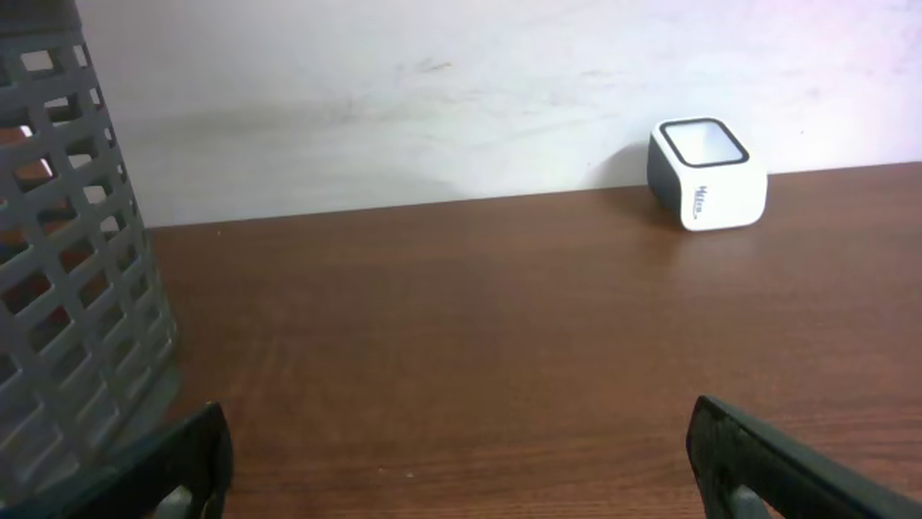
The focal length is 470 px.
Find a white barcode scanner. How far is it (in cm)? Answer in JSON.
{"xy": [706, 175], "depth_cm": 48.3}
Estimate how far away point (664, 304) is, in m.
0.405
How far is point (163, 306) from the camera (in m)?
0.337
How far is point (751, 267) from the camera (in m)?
0.443
